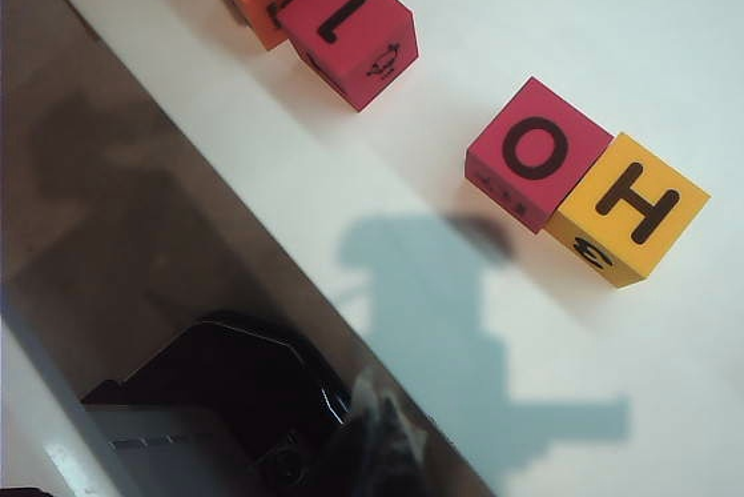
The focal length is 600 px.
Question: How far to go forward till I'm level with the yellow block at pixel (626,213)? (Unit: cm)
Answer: 16.6 cm

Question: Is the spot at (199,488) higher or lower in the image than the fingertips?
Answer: lower

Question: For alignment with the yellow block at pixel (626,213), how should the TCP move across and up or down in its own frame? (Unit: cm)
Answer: right 9.3 cm, down 7.8 cm

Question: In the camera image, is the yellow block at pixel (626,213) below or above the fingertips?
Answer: above

